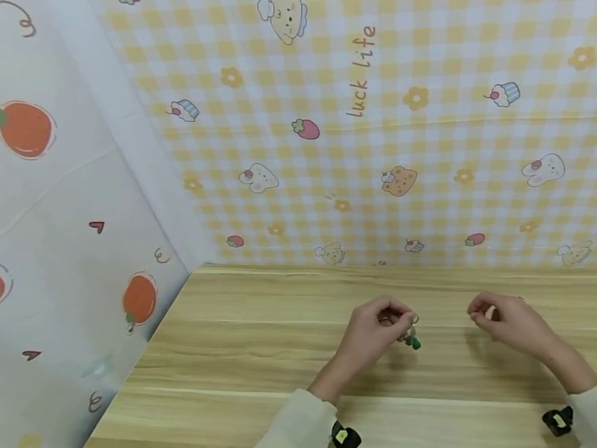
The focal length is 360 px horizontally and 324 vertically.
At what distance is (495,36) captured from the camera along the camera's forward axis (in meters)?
0.441

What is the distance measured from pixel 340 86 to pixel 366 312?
14.62 inches

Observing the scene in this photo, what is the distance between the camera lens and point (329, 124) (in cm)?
56.7

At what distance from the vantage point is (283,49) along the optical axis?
500 mm

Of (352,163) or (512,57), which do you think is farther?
(352,163)

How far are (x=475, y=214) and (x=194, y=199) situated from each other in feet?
1.816

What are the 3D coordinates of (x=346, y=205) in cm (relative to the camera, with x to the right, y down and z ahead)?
(9.4, -3.9, 68.6)

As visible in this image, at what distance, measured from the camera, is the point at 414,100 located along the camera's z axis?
1.704 ft

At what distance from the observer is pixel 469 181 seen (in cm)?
60.2

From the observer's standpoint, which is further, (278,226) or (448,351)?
(278,226)

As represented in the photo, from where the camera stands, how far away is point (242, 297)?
2.548ft

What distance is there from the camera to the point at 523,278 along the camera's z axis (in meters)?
0.691

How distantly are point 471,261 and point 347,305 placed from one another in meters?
0.283

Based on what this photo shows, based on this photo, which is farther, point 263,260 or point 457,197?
point 263,260

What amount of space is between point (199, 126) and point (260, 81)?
0.148 meters

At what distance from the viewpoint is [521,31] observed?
0.431 metres

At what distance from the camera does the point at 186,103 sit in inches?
23.81

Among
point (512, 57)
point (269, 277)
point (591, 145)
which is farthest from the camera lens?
point (269, 277)

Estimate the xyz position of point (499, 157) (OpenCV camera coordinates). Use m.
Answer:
(0.341, -0.126, 0.557)

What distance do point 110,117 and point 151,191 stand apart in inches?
6.35

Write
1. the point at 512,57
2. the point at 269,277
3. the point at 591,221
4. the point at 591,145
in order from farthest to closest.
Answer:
the point at 269,277 > the point at 591,221 > the point at 591,145 > the point at 512,57

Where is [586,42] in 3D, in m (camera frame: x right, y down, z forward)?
(0.390, -0.274, 0.418)

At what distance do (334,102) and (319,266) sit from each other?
40.9cm
